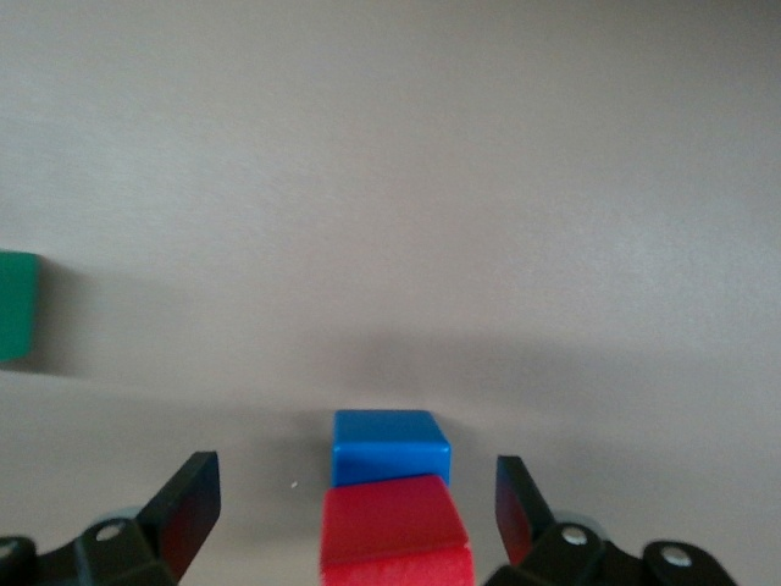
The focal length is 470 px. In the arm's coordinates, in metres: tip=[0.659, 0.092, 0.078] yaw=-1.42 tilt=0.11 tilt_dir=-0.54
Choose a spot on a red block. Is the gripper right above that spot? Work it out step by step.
Red block: pixel (392, 529)
Spot straight below the gripper: (360, 425)
Error right in the picture ~ 0.010 m
Error up in the picture ~ -0.022 m
Picture right, in the arm's axes = (cos(yaw), sin(yaw)) = (cos(-1.42), sin(-1.42)) = (0.150, -0.989)
Picture up, in the arm's axes = (-sin(yaw), cos(yaw)) = (0.989, 0.150)
Move = error right * picture right + error up * picture up = 0.010 * (0.150, -0.989) + (-0.022) * (0.989, 0.150) = (-0.020, -0.013) m
Goal = tip + move = (0.659, 0.092) + (-0.020, -0.013) = (0.639, 0.079) m
Length of the move = sqrt((-0.020)**2 + (-0.013)**2) = 0.024 m
Lined up (within 0.02 m)? 0.024 >= 0.02, so no
